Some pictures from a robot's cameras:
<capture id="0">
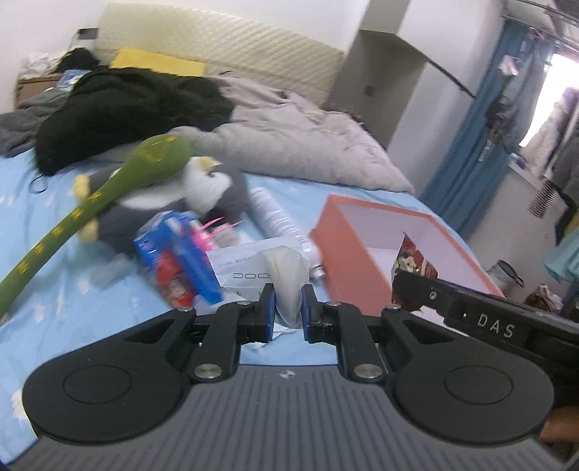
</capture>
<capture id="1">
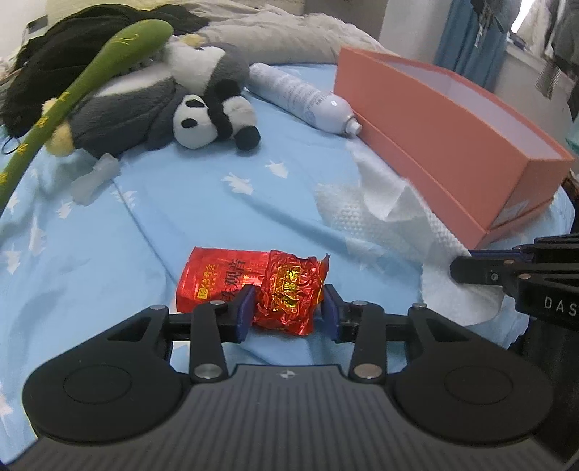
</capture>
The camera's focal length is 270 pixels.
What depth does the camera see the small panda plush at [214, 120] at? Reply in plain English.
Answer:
About 283 mm from the camera.
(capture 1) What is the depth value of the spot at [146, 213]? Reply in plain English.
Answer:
That's 219 mm.
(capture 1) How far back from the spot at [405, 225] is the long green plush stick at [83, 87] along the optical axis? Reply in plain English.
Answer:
The long green plush stick at [83, 87] sits 30 mm further back.
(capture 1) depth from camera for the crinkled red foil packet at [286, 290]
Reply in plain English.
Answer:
Roughly 149 mm from the viewpoint.
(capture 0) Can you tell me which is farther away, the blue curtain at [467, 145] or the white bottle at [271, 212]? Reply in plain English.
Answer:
Looks like the blue curtain.
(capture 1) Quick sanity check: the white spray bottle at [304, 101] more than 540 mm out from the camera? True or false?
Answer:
False.
